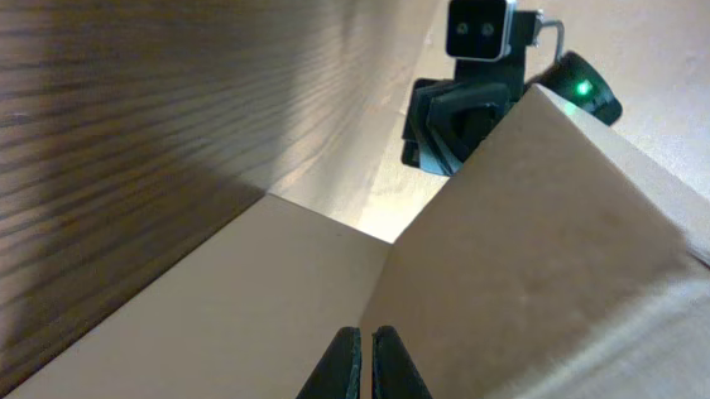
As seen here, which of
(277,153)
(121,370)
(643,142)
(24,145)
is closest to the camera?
(24,145)

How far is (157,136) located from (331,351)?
11.9cm

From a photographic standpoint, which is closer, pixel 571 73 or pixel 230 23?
pixel 230 23

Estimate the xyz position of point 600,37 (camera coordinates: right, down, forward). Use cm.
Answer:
(42.5, -28.1, 69.3)

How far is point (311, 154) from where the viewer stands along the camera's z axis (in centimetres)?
36.9

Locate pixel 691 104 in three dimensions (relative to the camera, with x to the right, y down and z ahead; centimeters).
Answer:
(58.1, -16.5, 68.6)

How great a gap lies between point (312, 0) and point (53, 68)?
165 mm

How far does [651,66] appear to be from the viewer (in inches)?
26.99

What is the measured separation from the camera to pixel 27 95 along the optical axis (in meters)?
0.104

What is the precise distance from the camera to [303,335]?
18.9 centimetres

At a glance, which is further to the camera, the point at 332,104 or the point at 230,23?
the point at 332,104

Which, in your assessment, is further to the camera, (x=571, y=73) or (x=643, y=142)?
(x=643, y=142)

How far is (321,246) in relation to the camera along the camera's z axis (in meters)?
0.249

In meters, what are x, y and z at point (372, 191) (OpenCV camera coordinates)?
(0.039, -0.019, 0.945)

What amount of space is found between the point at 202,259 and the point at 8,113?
12.7 cm

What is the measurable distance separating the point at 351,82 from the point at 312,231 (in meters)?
0.193

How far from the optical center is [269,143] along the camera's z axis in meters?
0.265

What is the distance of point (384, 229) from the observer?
971mm

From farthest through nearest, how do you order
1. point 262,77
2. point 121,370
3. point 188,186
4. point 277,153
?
point 277,153 > point 262,77 > point 188,186 > point 121,370

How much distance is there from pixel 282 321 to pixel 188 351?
0.042m

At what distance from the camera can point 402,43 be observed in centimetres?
58.1

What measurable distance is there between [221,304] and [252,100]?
10.6cm

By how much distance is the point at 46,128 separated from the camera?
11.2 centimetres
